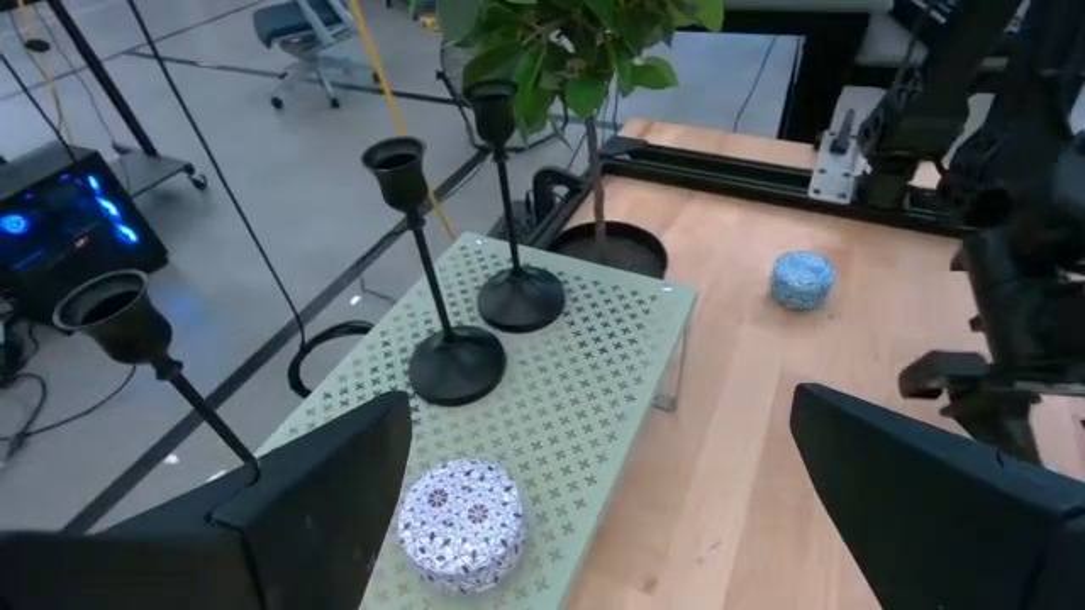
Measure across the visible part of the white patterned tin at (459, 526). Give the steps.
Real size ≈ 6.1 cm
Opposite edges: (399, 526), (524, 526)
Apparent size = 524 - 399 = 125 px
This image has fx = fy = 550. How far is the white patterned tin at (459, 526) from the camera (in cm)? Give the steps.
Distance = focal length × real size / apparent size = 550 × 6.1 / 125 = 26.8 cm
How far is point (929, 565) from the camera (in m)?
0.074
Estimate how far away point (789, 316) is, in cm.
58.6
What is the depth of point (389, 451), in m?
0.095
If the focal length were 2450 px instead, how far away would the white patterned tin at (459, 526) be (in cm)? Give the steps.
Distance = focal length × real size / apparent size = 2450 × 6.1 / 125 = 119.6 cm
